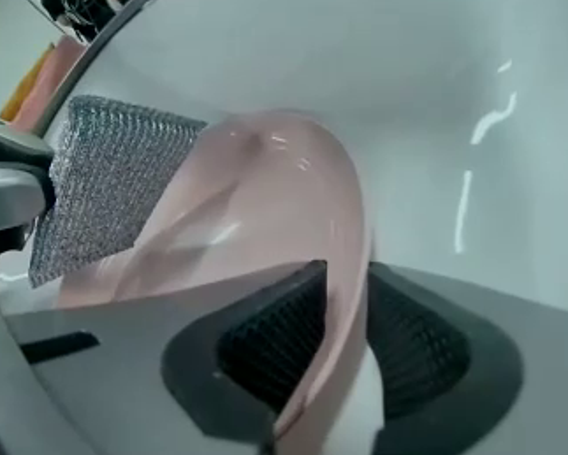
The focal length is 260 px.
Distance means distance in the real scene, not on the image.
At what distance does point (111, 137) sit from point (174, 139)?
0.133ft

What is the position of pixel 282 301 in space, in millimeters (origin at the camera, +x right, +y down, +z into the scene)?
(-1, 24, 92)

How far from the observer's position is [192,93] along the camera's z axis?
0.716 feet

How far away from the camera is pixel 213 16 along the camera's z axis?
142mm

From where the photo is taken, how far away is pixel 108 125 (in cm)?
11.1

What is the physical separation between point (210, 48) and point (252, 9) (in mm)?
55

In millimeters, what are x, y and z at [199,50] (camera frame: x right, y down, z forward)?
(-71, -129, 173)

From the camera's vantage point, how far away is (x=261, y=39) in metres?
0.140

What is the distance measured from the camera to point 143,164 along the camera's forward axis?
0.492 feet

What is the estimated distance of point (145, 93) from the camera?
9.85 inches

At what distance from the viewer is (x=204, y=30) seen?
0.509 feet

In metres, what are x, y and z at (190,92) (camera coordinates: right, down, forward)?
(-0.089, -0.115, 0.218)

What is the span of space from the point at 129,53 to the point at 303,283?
0.274 meters

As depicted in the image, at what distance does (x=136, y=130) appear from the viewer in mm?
126

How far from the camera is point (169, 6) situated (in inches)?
5.86
